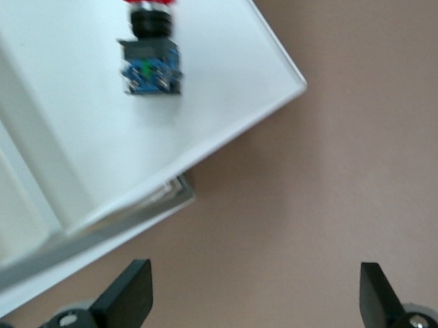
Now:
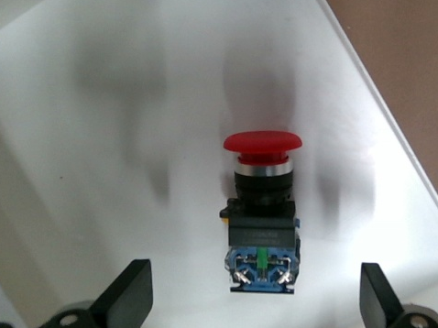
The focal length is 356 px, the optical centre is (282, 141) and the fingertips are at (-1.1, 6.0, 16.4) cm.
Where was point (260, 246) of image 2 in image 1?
[143, 59]
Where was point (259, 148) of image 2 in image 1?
out of view
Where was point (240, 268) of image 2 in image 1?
[131, 77]
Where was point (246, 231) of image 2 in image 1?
[131, 47]
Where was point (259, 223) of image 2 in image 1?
[141, 41]
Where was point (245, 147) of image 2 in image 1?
out of view
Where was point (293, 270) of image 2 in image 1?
[168, 77]
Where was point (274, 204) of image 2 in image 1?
[153, 30]
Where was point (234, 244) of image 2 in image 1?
[126, 58]
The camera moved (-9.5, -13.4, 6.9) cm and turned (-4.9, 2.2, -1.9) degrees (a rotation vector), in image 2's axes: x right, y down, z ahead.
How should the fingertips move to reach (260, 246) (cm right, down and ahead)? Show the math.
Match in image 1: (143, 59)
Lens distortion: small
Corrected for the turn = (143, 59) rotated by (4.9, -2.2, 1.9) degrees = (127, 20)
Parallax in y = 20 - 246 = -226 px
Pixels from centre = 20 - 141 = -121 px
Depth = (focal length * move down - pixels from centre * move ahead) / parallax = (356 * (-13.4) - (-121) * 6.9) / (-226) = (-4770.4 - (-834.9)) / (-226) = -3935.5 / (-226) = 17.4 cm
Right of the camera = (x - centre x) * depth / focal length = (260 - 282) * 17.4 / 356 = -1.1 cm
Down from the camera = (y - centre y) * depth / focal length = (246 - 141) * 17.4 / 356 = 5.1 cm
From the fingertips = (right, down, depth) - fingertips = (-1.1, 5.1, 17.4) - (-1.1, 6.0, 16.4) = (0.0, -0.9, 1.0) cm
Would the fingertips close on that exact spot? maybe
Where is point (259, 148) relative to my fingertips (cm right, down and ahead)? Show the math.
Match in image 1: out of view, so can't triangulate
Depth ≈ 16.7 cm
Right of the camera = (x - centre x) * depth / focal length = (259 - 282) * 16.7 / 356 = -1.1 cm
Down from the camera = (y - centre y) * depth / focal length = (148 - 141) * 16.7 / 356 = 0.3 cm
From the fingertips = (right, down, depth) - fingertips = (-1.1, 0.3, 16.7) - (-1.1, 6.0, 16.4) = (0.0, -5.7, 0.3) cm
Would the fingertips close on that exact spot? no
